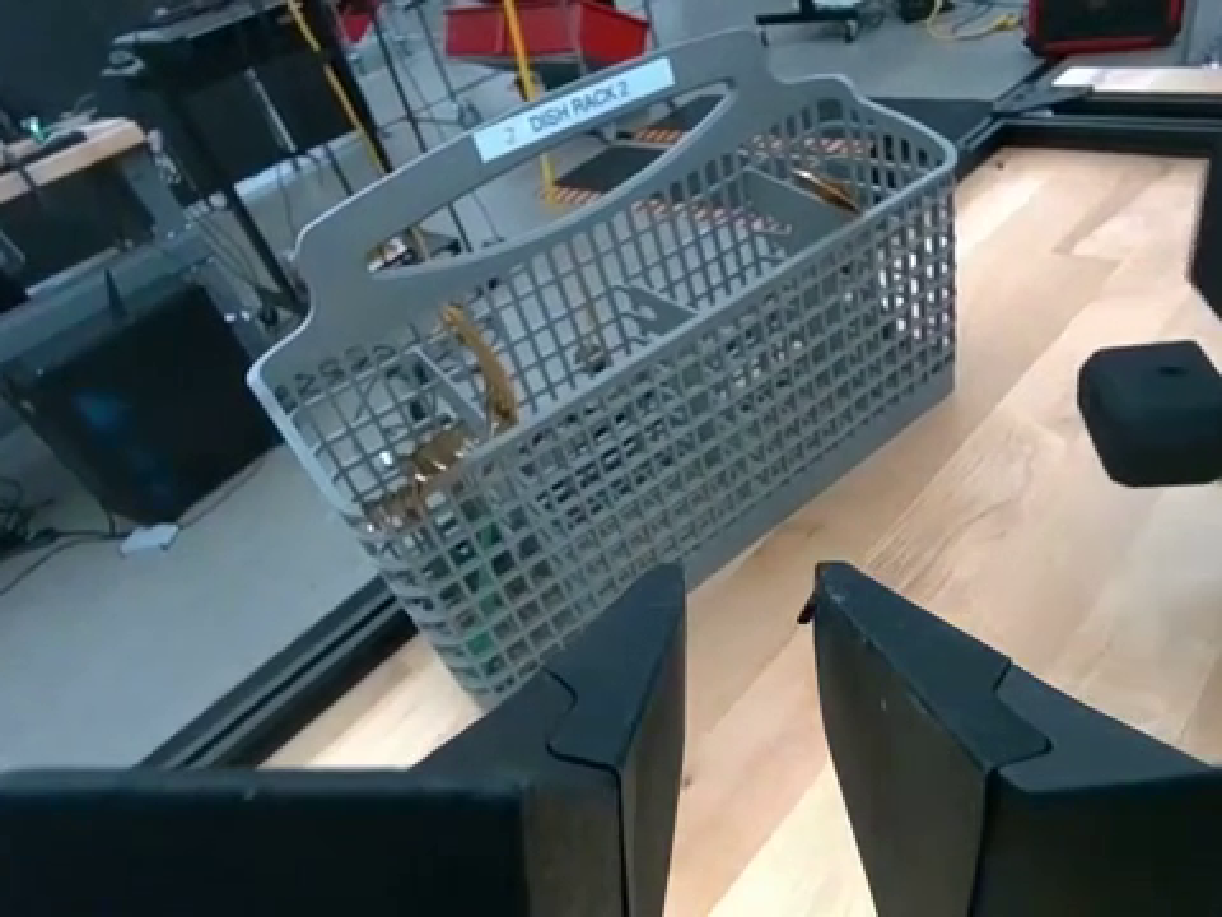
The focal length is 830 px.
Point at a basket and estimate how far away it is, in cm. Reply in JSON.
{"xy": [568, 403], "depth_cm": 30.8}
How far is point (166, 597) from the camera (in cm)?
185.2
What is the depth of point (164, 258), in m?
2.090
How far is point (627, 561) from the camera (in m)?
0.369
